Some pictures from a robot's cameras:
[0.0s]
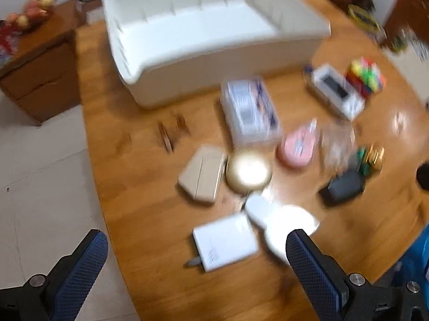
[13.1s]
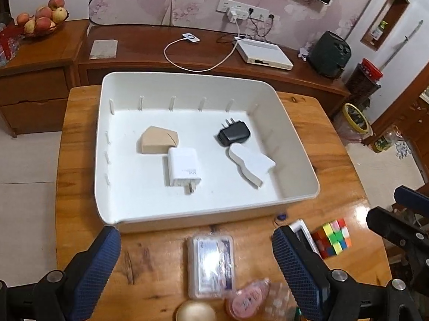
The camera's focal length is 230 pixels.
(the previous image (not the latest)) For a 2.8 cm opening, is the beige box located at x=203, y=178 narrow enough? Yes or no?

no

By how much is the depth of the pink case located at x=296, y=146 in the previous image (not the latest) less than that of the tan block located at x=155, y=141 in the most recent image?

6.8 cm

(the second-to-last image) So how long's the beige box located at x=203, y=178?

approx. 7.2 cm

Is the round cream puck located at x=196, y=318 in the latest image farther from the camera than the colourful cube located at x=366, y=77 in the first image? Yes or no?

no

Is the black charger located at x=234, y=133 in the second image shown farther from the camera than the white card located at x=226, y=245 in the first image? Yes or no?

yes

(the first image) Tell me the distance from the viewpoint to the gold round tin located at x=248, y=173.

approx. 26.8 cm

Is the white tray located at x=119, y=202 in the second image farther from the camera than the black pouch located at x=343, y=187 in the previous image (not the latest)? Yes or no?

yes

